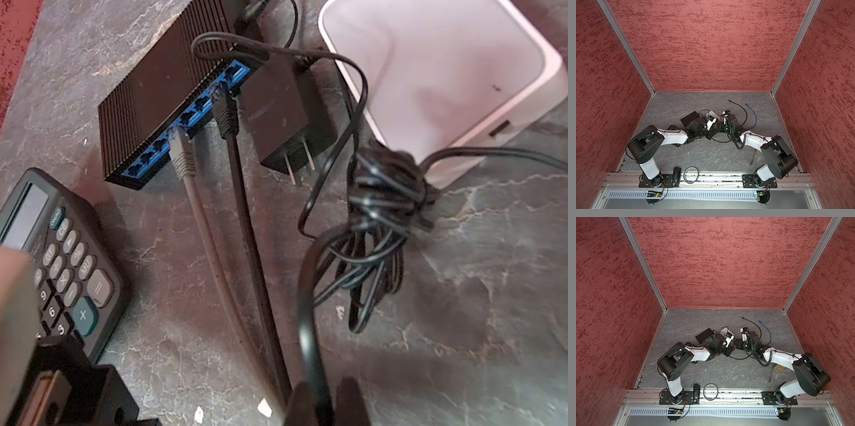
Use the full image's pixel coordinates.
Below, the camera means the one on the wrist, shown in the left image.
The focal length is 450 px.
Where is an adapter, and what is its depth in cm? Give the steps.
Pixel: (287, 115)
Edges: (264, 64), (307, 168)
Span in the image = √((307 − 264)² + (168 − 64)²) = 113 px
Actual span ≈ 5.7 cm
Depth = focal length × actual span / span in the image = 450 × 5.7 / 113 = 22.7 cm
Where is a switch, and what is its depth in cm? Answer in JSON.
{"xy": [163, 89], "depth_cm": 29.6}
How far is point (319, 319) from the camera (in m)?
0.210
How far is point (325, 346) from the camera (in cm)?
20.5
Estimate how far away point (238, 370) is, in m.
0.232
